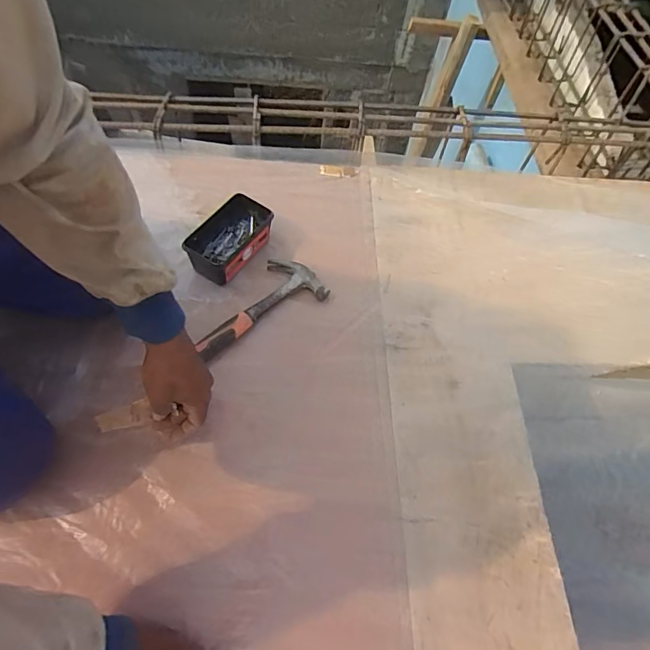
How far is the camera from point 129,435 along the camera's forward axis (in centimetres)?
60.9

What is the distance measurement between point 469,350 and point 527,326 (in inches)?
4.28

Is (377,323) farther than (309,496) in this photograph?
Yes

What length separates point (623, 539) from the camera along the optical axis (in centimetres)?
58.4

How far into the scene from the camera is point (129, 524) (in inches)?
21.96

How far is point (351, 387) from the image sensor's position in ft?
2.21

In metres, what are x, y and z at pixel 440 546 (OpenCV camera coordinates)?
(0.145, 0.279, 0.576)

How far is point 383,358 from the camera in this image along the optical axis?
698 mm

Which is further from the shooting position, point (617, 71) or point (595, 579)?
point (617, 71)

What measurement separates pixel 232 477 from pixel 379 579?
220mm

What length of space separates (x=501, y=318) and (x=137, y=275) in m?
0.57

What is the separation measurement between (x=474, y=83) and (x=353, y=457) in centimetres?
183.1

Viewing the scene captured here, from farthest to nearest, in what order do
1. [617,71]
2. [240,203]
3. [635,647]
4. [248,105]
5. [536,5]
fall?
1. [536,5]
2. [617,71]
3. [248,105]
4. [240,203]
5. [635,647]

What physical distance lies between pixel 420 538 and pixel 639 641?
0.26 m

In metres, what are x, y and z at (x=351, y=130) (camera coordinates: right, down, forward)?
(0.050, -0.375, 0.879)

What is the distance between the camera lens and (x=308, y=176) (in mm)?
872

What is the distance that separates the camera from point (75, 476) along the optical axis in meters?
0.59

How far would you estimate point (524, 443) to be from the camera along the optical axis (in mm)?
653

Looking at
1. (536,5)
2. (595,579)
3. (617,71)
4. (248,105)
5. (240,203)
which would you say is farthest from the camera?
(536,5)

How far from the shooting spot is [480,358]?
70.4 centimetres

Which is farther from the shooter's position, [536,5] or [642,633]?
[536,5]

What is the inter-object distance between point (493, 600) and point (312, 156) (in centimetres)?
76.8

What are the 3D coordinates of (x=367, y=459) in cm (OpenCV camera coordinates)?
(5.8, 18.3, 62.3)
